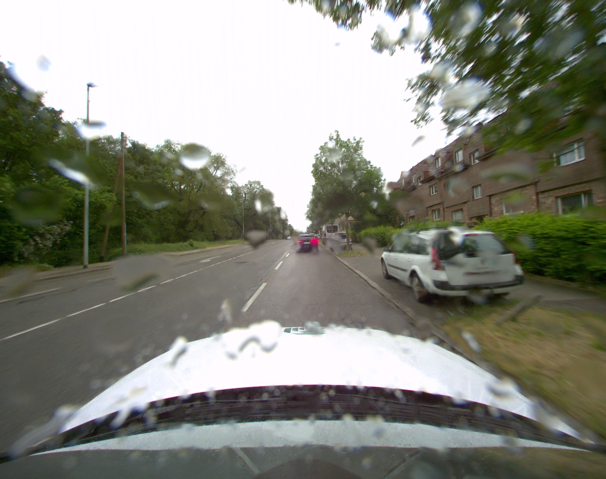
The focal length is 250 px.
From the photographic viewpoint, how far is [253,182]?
258 feet

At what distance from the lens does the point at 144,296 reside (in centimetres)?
625

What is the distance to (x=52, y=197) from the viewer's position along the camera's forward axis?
44.7 ft

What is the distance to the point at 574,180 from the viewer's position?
12.8 metres

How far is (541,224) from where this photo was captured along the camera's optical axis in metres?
6.35

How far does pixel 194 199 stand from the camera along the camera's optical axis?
45.7 m

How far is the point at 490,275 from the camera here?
4.56m

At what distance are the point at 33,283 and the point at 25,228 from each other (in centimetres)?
407

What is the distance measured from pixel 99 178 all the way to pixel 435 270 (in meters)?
27.3

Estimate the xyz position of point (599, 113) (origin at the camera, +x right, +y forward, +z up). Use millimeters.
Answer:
(2820, 2383, 1179)

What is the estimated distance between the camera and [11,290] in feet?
26.7

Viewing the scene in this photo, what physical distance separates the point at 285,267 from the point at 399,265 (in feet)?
19.5

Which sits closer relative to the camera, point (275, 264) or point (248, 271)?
point (248, 271)

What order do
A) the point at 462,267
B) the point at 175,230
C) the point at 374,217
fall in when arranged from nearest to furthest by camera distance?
1. the point at 462,267
2. the point at 374,217
3. the point at 175,230

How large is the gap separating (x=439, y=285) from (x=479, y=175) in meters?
19.6

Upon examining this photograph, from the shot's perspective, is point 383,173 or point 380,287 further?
point 383,173

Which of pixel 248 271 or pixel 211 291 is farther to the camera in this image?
pixel 248 271

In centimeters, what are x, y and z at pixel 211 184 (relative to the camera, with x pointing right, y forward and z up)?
(-1517, 4152, 912)

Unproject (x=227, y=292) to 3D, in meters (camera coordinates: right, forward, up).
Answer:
(-1.98, 6.62, -1.37)

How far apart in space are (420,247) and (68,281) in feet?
40.2

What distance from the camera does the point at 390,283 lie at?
7.37m

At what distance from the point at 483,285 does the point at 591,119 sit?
9.47 ft

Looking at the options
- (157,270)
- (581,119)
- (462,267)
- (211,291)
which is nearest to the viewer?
(581,119)
